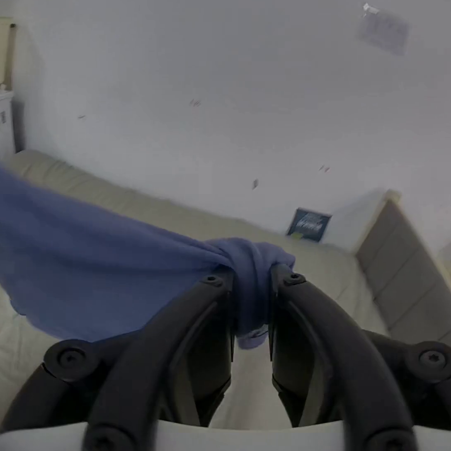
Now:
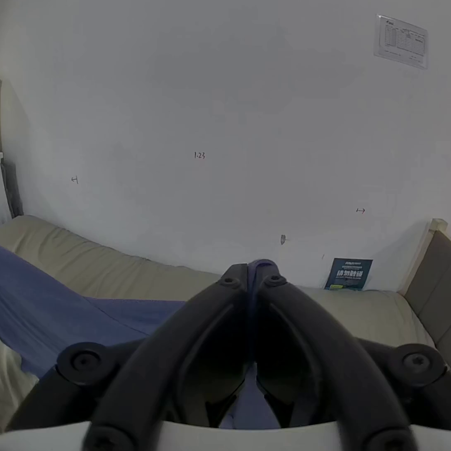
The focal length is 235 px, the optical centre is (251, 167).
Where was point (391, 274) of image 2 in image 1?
[346, 233]
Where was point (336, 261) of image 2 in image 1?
[298, 212]
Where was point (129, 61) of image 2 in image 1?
[143, 18]
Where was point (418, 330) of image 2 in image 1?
[360, 289]
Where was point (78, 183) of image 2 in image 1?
[83, 120]
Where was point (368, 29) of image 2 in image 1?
[352, 17]
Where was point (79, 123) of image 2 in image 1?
[91, 67]
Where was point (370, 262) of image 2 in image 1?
[328, 218]
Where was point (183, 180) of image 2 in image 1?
[177, 123]
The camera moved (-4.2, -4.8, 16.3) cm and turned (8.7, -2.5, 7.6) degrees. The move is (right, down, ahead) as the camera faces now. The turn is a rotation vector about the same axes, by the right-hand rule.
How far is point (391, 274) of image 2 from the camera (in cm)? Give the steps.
Same point in image 1: (346, 233)
Lens distortion: too large to triangulate
Depth by eye ~ 85.8 cm
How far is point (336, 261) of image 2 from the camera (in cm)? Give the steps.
Same point in image 1: (298, 212)
Lens distortion: too large to triangulate
Depth by eye ~ 86.9 cm
